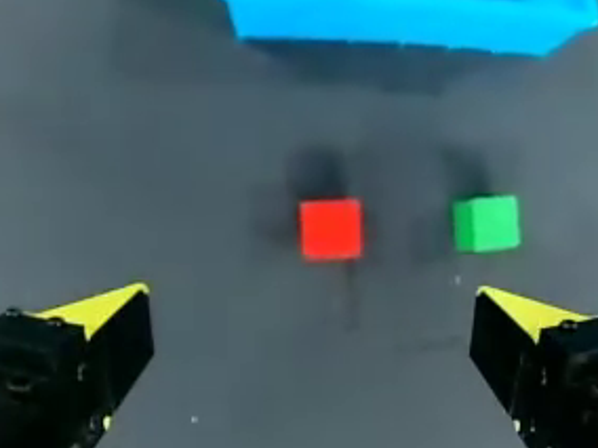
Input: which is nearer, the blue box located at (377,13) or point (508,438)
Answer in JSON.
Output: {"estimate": "blue box located at (377,13)"}
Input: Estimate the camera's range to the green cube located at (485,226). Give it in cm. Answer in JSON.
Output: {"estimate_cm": 23.9}
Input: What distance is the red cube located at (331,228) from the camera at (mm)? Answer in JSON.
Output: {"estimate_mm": 236}
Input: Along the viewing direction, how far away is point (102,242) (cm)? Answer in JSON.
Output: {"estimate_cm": 26.0}
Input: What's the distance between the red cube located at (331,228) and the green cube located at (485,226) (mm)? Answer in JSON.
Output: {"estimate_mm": 89}
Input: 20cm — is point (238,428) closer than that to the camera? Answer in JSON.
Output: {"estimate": false}
